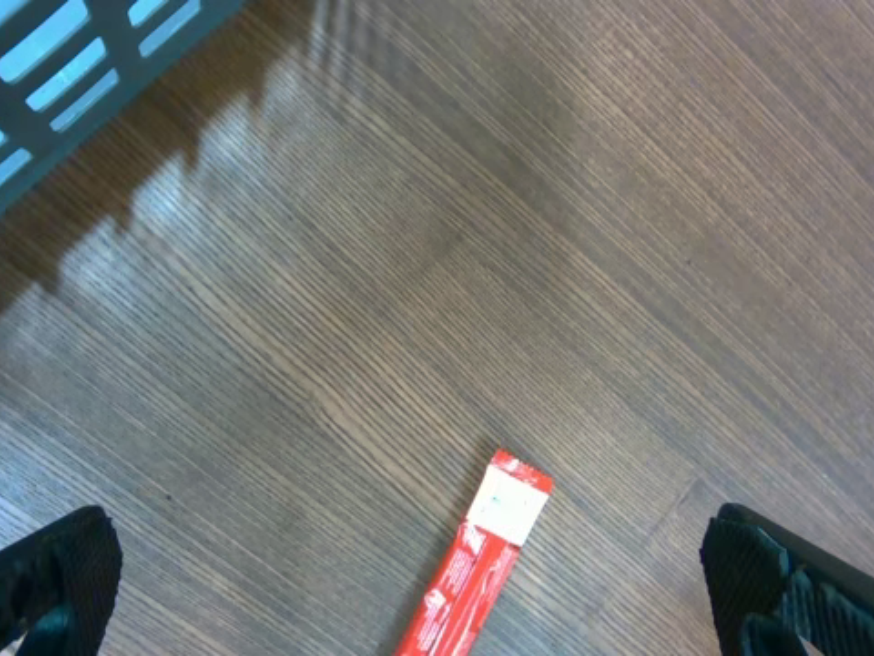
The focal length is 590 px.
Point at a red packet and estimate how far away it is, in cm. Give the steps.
Location: (512, 494)
Edge pixels: (448, 551), (505, 579)
Size in the image = √((505 − 448)² + (579 − 551)²) = 64 px
Real size ≈ 2.9 cm
Depth = focal length × real size / size in the image = 590 × 2.9 / 64 = 26.7 cm
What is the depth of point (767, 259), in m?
0.300
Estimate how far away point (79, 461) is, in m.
0.227
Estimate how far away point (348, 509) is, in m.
0.249
